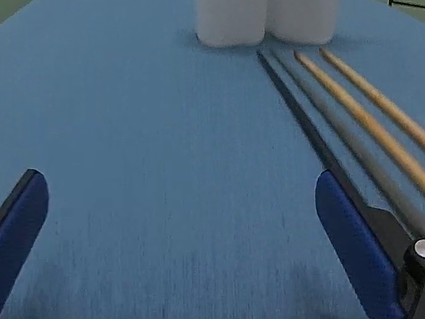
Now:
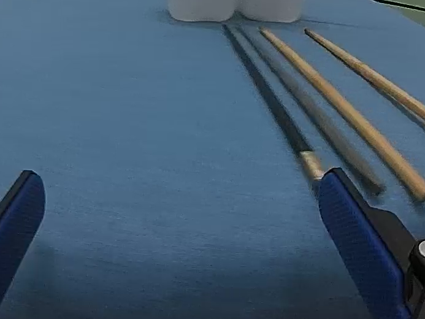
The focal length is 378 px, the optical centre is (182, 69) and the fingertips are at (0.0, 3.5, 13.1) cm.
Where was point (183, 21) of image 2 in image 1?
[212, 47]
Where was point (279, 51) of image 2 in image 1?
[320, 80]
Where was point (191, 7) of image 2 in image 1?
[220, 30]
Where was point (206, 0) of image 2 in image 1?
[237, 23]
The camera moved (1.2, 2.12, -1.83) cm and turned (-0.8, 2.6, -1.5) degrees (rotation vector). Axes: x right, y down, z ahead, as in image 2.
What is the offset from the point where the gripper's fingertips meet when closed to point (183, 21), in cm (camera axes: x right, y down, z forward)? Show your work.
Same point in image 1: (212, 47)
Lens distortion: small
Corrected for the turn = (212, 47) rotated by (0.8, -2.6, 1.5) degrees = (195, 42)
Shift in y = 42 - 21 = 21 px
Pixels from centre = 42 - 69 = -27 px
Depth = (focal length · move down - pixels from centre · move ahead) / shift = (378 · 2.12 - (-27) · (-1.83)) / 21 = (801.36 - 49.41) / 21 = 751.95 / 21 = 35.8 cm
Right of the camera = (x - centre x) · depth / focal length = (183 - 182) · 35.8 / 378 = 0.1 cm
Down from the camera = (y - centre y) · depth / focal length = (21 - 69) · 35.8 / 378 = -4.5 cm
Offset = (right, down, depth) - fingertips = (0.1, -4.5, 35.8) - (0.0, 3.5, 13.1) = (0.1, -8.0, 22.7) cm
Is that point where the fingertips would close? no
